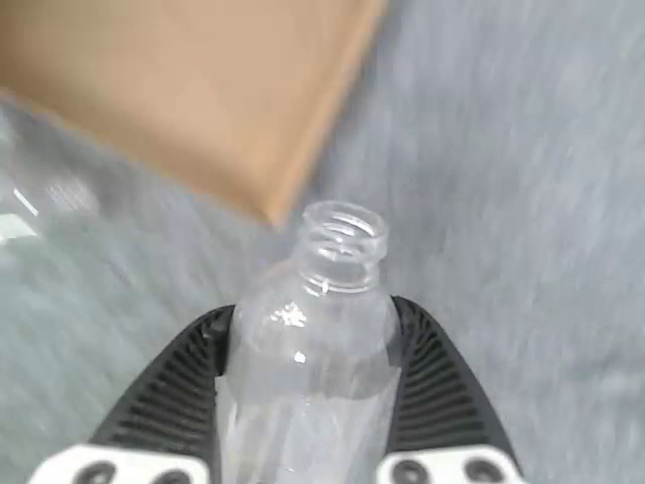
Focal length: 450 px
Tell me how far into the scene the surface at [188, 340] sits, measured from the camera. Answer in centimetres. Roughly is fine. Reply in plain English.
The estimated depth of the surface at [188, 340] from the camera is 11 cm.
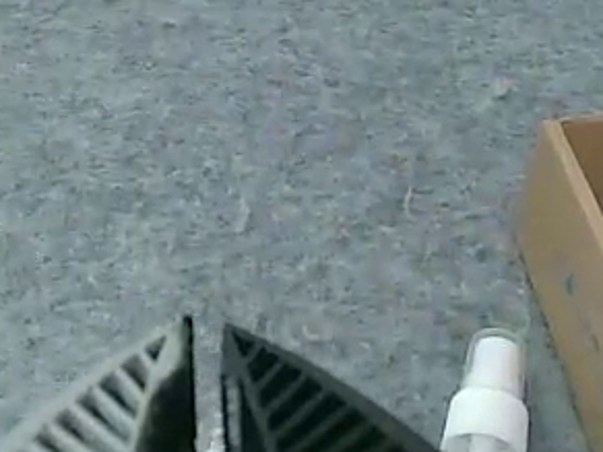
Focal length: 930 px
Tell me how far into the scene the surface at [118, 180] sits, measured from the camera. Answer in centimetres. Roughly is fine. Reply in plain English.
The estimated depth of the surface at [118, 180] from the camera is 41 cm.
